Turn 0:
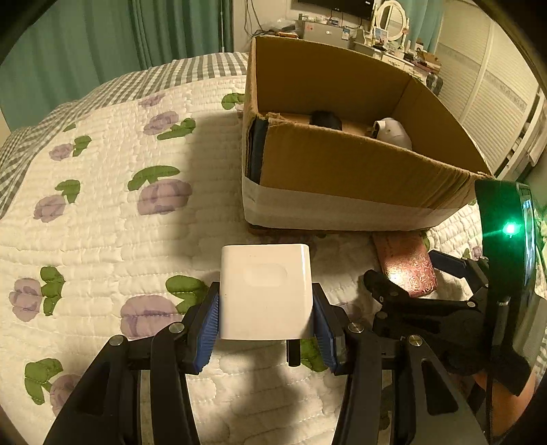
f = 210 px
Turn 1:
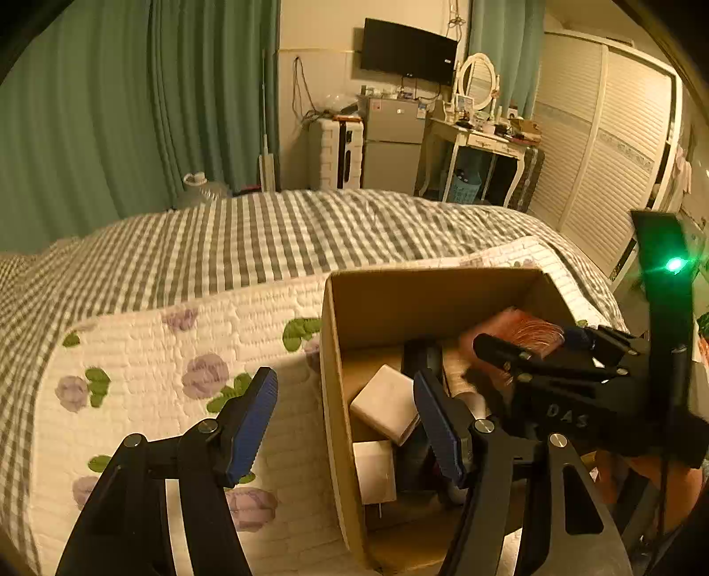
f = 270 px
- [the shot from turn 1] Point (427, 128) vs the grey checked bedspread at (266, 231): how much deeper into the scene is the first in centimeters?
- ~138.0cm
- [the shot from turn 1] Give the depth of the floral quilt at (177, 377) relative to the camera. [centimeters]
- ~21.4cm
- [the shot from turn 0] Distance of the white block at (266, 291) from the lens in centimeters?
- ~10.0cm
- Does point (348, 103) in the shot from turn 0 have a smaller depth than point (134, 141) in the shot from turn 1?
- Yes
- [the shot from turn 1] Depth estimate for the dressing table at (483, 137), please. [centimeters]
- ~146.4cm
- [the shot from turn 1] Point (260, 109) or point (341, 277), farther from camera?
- Point (260, 109)
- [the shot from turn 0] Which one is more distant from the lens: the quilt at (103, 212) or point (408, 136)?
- Point (408, 136)
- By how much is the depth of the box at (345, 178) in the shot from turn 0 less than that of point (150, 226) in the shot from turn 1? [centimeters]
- 25.1cm
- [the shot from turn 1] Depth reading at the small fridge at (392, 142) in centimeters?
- ~152.4cm
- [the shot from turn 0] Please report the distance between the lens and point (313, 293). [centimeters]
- ~10.7cm
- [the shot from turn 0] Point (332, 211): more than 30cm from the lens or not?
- No
